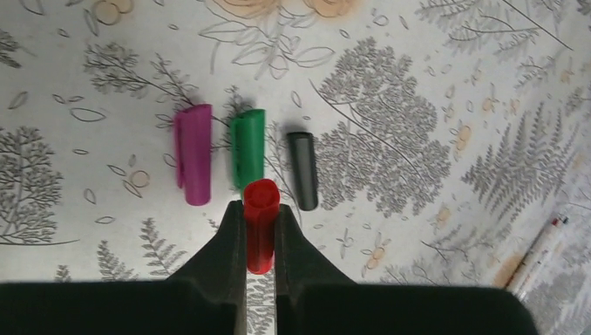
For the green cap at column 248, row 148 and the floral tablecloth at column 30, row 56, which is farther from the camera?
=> the green cap
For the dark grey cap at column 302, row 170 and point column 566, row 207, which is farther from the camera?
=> point column 566, row 207
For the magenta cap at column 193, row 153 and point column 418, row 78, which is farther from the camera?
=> point column 418, row 78
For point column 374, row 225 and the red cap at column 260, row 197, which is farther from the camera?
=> point column 374, row 225
